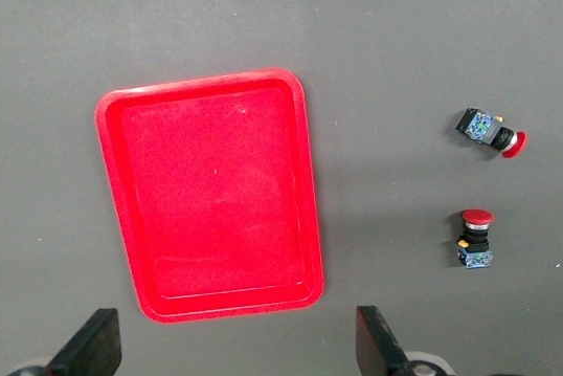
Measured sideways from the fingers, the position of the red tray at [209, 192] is 66 mm left.
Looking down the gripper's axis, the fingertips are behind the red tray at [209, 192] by 398 mm.
